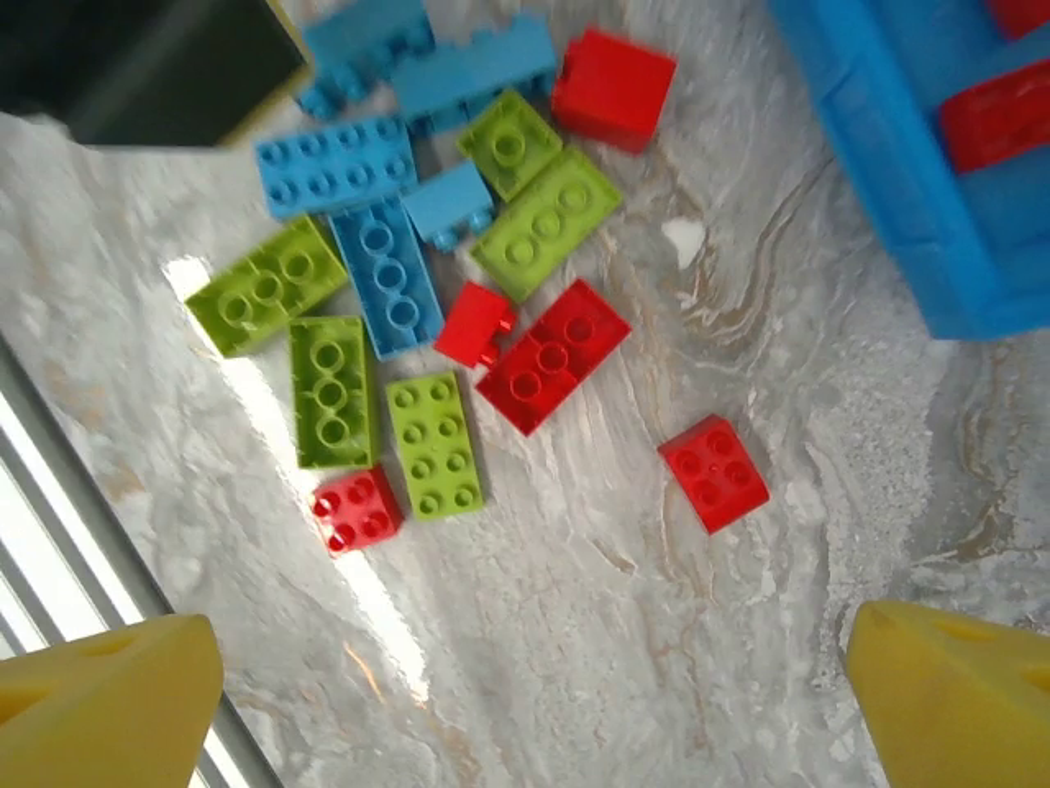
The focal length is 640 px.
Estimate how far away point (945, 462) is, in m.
0.295
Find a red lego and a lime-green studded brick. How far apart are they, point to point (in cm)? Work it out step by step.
Red lego: at (709, 460), depth ≈ 27.6 cm
Lime-green studded brick: at (292, 271), depth ≈ 26.9 cm
Gap across the image ≈ 19.4 cm
Depth gap = 27.6 - 26.9 = 0.7 cm
Distance = √(gap across the image² + depth gap²) = √(19.4² + 0.7²) = 19.4 cm
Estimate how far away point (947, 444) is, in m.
0.294
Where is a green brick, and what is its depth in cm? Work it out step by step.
Pixel: (429, 417)
Edge pixels: (419, 378), (450, 514)
Size in pixels = √((450 - 419)² + (514 - 378)²) = 139 px
True size ≈ 6.2 cm
Distance = focal length · true size / size in pixels = 640 · 6.2 / 139 = 28.5 cm
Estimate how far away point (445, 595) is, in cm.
30.1
